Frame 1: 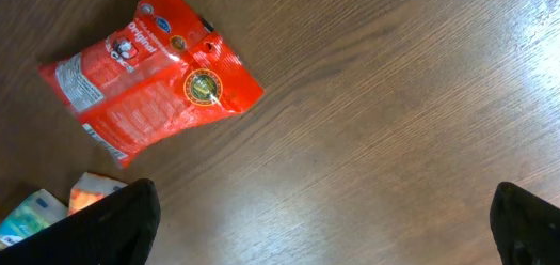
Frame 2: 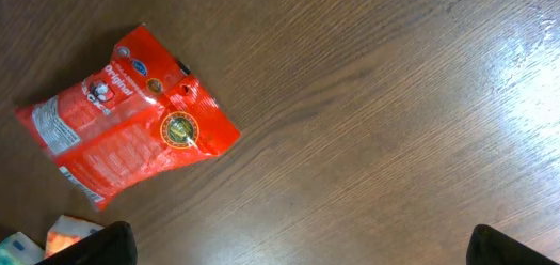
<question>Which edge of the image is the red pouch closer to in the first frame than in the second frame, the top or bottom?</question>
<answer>top</answer>
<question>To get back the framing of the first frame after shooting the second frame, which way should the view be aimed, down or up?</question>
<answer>down</answer>
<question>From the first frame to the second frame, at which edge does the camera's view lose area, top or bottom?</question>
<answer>bottom</answer>
